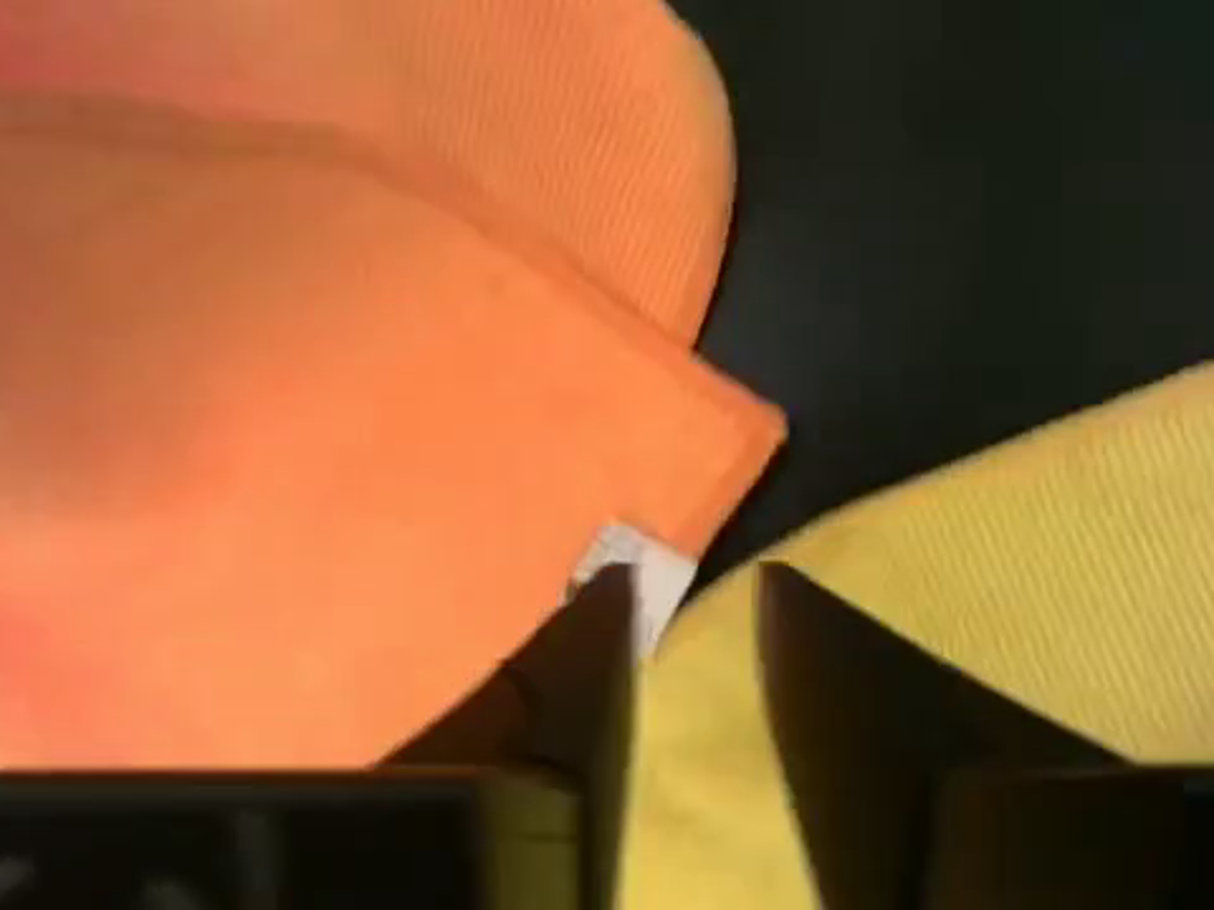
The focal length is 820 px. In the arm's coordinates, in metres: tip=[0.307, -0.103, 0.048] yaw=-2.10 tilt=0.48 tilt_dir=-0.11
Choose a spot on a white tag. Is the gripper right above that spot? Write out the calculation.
White tag: pixel (663, 570)
Spot straight below the gripper: (733, 581)
Gap right in the image: about -0.014 m
Gap up in the image: about 0.002 m
Image right, in the arm's axes = (cos(yaw), sin(yaw)) = (cos(-2.10), sin(-2.10)) = (-0.505, -0.863)
Image up, in the arm's axes = (-sin(yaw), cos(yaw)) = (0.863, -0.505)
Move = gap right * image right + gap up * image up = -0.014 * (-0.505, -0.863) + 0.002 * (0.863, -0.505) = (0.009, 0.011) m
New position = tip + move = (0.307, -0.103) + (0.009, 0.011) = (0.316, -0.092) m
Distance to move = sqrt(0.009^2 + 0.011^2) = 0.014 m
Lined up (within 0.02 m)? 0.014 < 0.02, so yes
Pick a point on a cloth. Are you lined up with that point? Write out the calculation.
Cloth: pixel (1154, 567)
Spot straight below the gripper: (733, 581)
Gap right in the image: about 0.076 m
Gap up in the image: about 0.003 m
Image right, in the arm's axes = (cos(yaw), sin(yaw)) = (cos(-2.10), sin(-2.10)) = (-0.505, -0.863)
Image up, in the arm's axes = (-sin(yaw), cos(yaw)) = (0.863, -0.505)
Move = gap right * image right + gap up * image up = 0.076 * (-0.505, -0.863) + 0.003 * (0.863, -0.505) = (-0.036, -0.067) m
New position = tip + move = (0.307, -0.103) + (-0.036, -0.067) = (0.271, -0.170) m
Distance to move = sqrt((-0.036)^2 + (-0.067)^2) = 0.076 m
Lined up (within 0.02 m)? 0.076 >= 0.02, so no
